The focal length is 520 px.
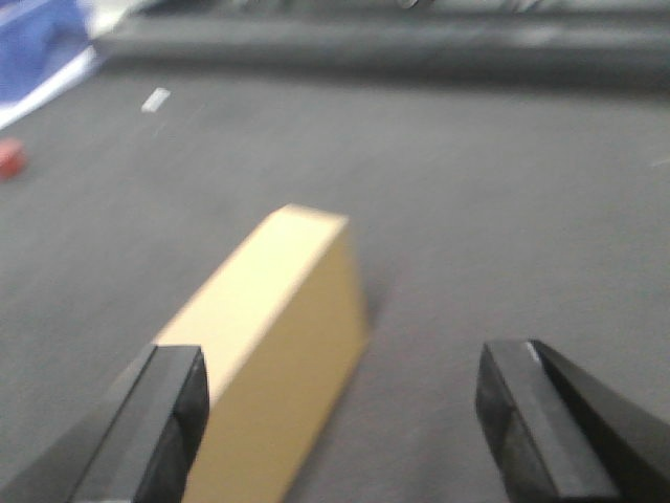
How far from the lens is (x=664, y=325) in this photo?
0.46m

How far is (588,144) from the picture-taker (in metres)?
0.68

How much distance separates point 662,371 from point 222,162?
61.2cm

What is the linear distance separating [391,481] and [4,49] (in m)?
1.06

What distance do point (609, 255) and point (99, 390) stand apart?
0.53 meters

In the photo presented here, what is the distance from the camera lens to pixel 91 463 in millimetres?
82

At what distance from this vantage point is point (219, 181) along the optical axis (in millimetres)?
750

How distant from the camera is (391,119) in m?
0.82

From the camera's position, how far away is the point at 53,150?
89.8cm

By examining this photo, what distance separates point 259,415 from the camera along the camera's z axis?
0.33 metres

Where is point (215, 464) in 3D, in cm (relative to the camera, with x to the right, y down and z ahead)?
(-6.9, 13.3, 30.0)

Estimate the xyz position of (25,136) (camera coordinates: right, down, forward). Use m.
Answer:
(-0.567, -0.179, 0.958)

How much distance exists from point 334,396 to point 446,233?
0.789 ft

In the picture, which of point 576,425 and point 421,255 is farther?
point 421,255

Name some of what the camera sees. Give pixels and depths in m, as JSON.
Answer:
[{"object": "cardboard box", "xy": [273, 335], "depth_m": 0.327}]

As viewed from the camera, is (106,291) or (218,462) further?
(106,291)

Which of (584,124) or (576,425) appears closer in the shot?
(576,425)

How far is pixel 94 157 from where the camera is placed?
856mm
